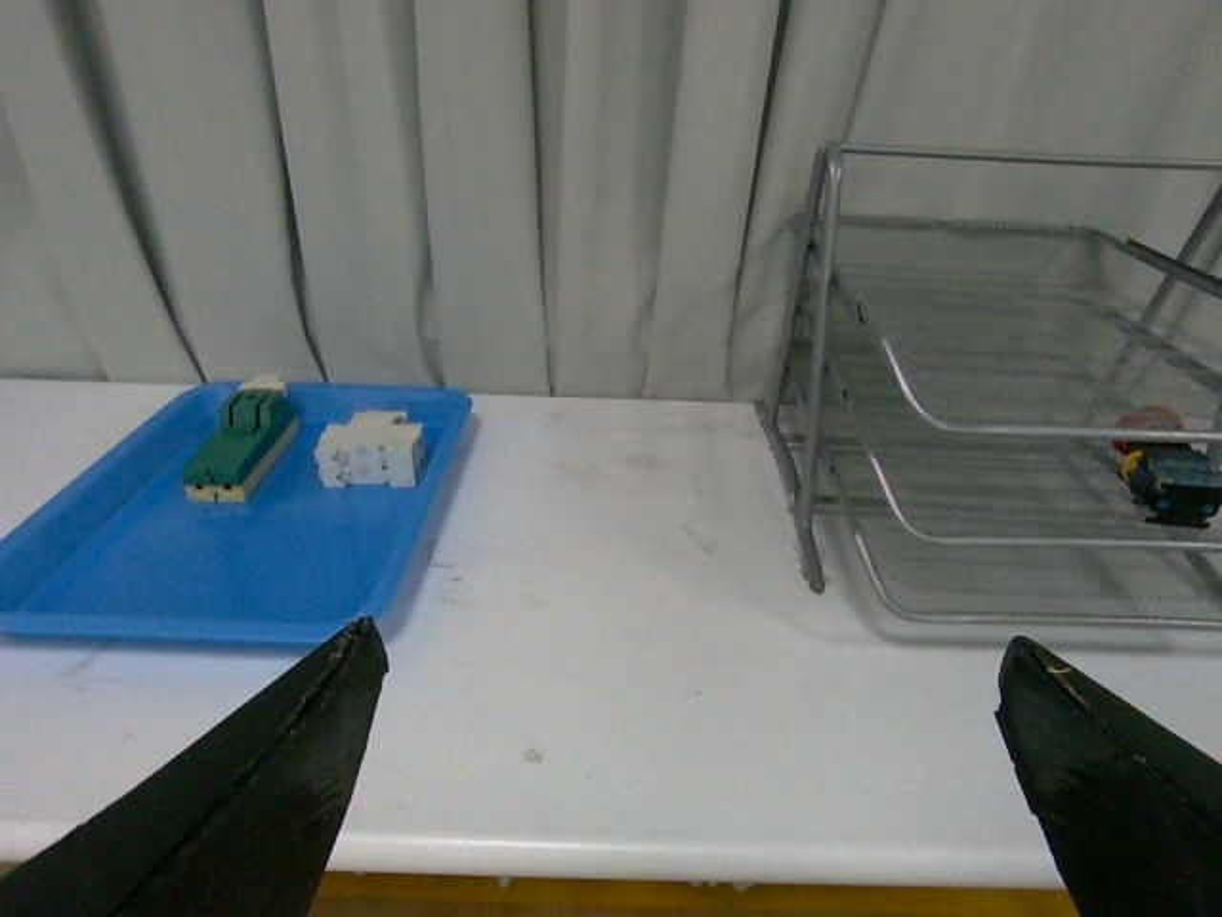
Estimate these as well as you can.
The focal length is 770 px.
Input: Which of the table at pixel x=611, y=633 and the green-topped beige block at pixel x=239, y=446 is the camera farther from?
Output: the green-topped beige block
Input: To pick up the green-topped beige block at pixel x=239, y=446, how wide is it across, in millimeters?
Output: 59 millimeters
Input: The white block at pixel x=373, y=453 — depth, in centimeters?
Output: 59.5 centimeters
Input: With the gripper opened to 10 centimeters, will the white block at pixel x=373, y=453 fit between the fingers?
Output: yes
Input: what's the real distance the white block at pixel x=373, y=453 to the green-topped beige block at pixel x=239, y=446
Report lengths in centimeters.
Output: 11.2 centimeters
